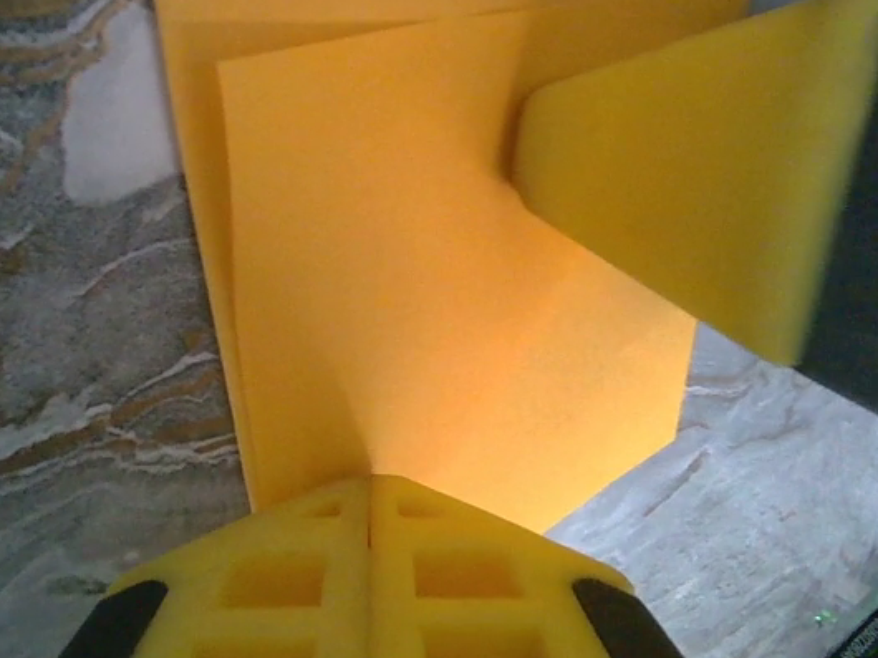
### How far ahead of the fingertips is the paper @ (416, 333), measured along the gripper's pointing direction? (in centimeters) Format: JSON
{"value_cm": 0.7}

